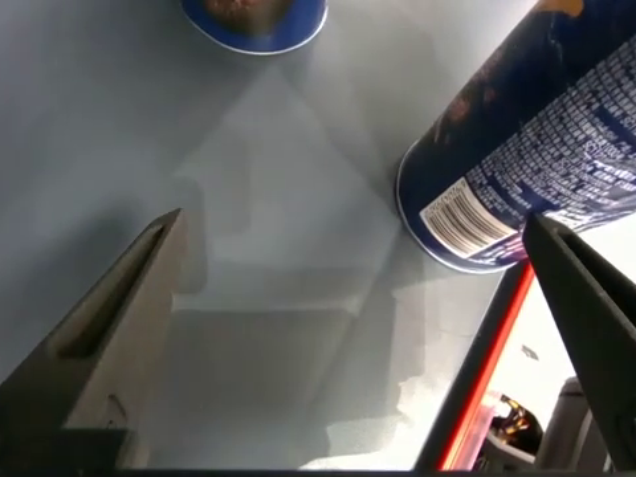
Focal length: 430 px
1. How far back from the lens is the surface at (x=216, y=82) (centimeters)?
Close to 18.2 centimeters.
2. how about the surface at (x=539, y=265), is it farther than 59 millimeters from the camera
Yep
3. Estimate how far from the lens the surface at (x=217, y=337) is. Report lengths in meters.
Approximately 0.151 meters.
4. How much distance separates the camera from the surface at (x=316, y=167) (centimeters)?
The surface at (x=316, y=167) sits about 17.7 centimeters away.
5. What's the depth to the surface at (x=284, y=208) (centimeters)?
16.9 centimeters or so.
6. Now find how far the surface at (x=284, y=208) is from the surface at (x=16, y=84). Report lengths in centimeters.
It's about 11.4 centimeters.
